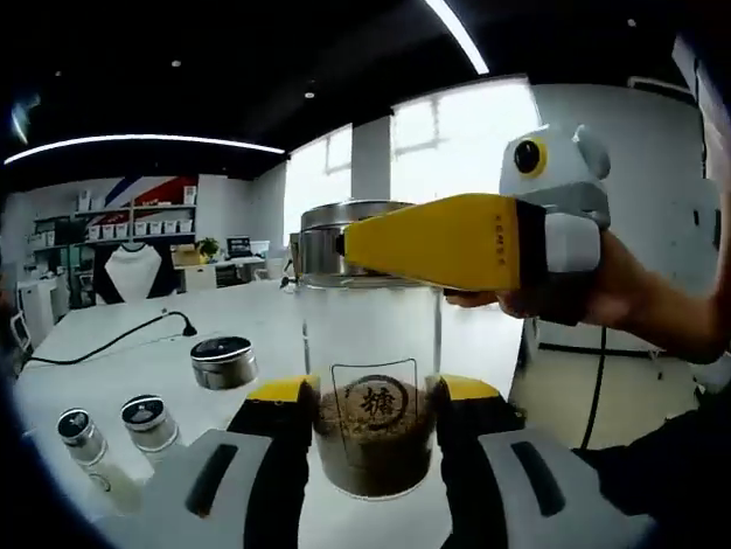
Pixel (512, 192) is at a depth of 14 cm.
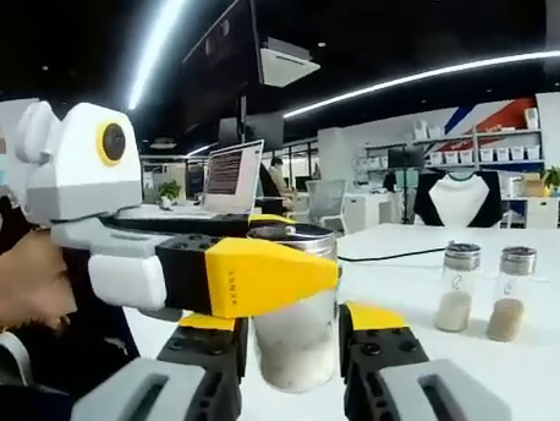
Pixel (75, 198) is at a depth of 10 cm.
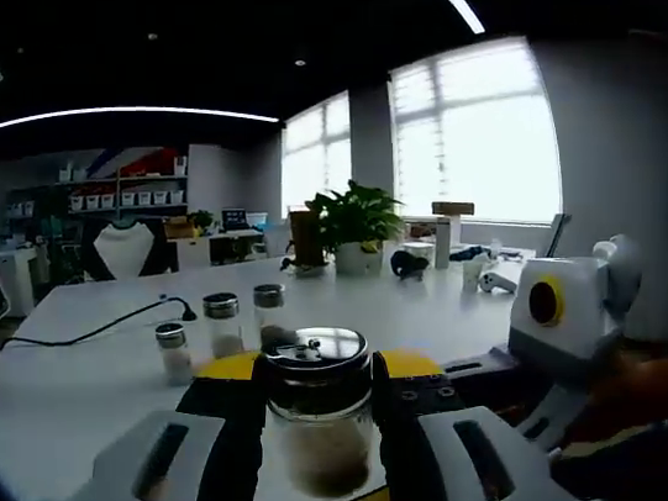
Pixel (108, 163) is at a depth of 329 cm.
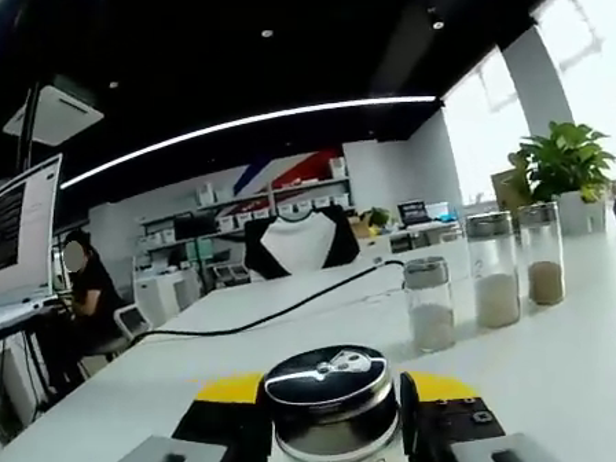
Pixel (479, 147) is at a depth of 319 cm.
